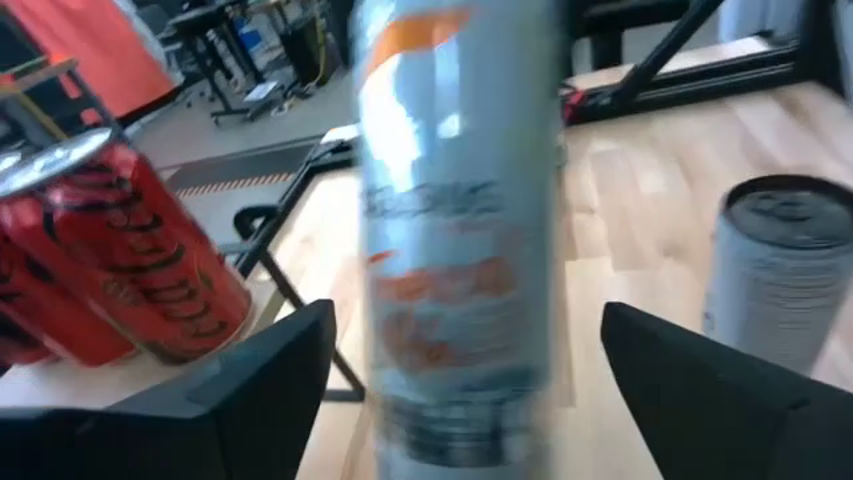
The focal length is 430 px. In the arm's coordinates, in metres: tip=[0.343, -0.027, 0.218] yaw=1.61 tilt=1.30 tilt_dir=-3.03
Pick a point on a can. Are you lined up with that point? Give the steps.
Can: at (453, 240)
Going straight down, the gripper lands at: (470, 319)
Offset right in the picture: about 0.001 m
Offset up in the picture: about 0.003 m
Picture right, in the arm's axes = (cos(yaw), sin(yaw)) = (cos(1.61), sin(1.61)) = (-0.039, 0.999)
Picture up, in the arm's axes = (-sin(yaw), cos(yaw)) = (-0.999, -0.039)
Move = offset right * picture right + offset up * picture up = 0.001 * (-0.039, 0.999) + 0.003 * (-0.999, -0.039) = (-0.003, 0.001) m
Goal = tip + move = (0.343, -0.027) + (-0.003, 0.001) = (0.340, -0.026) m
Distance to move = sqrt((-0.003)^2 + 0.001^2) = 0.003 m
Lined up (within 0.02 m)? 0.003 < 0.02, so yes
